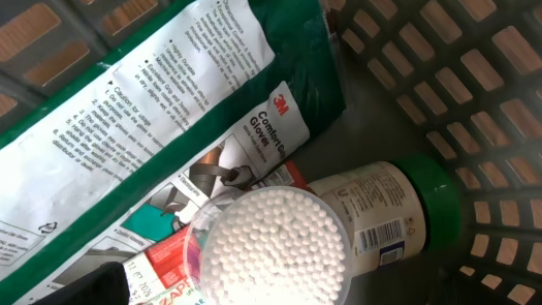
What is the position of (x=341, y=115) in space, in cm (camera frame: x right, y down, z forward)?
(5.7, -3.0, 27.4)

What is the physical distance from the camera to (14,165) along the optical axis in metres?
0.147

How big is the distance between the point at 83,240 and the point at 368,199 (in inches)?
6.56

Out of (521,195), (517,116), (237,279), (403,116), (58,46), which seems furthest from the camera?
(403,116)

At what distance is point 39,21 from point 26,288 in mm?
146

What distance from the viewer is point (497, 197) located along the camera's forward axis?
9.26 inches

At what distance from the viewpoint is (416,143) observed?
27.1 centimetres

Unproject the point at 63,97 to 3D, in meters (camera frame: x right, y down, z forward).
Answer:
(-0.091, -0.024, 0.149)

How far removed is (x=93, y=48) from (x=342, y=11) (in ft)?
0.549

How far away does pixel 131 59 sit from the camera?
0.157 metres

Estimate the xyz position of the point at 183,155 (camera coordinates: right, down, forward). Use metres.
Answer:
(-0.052, 0.002, 0.199)

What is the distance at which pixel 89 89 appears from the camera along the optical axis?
151mm

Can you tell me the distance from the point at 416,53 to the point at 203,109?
14.0 centimetres

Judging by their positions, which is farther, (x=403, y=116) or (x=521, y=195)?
(x=403, y=116)

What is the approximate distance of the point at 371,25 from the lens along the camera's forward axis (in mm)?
232

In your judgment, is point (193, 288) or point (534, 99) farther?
point (193, 288)

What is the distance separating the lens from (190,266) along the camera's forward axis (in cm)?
19.9

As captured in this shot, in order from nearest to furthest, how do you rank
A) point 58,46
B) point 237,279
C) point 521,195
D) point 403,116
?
point 58,46
point 237,279
point 521,195
point 403,116

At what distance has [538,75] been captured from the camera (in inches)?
6.46

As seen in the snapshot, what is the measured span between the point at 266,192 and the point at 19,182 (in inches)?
4.44

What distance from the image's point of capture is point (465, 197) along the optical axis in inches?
10.29

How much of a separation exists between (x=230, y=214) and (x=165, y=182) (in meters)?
0.064

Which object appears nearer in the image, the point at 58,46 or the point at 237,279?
the point at 58,46
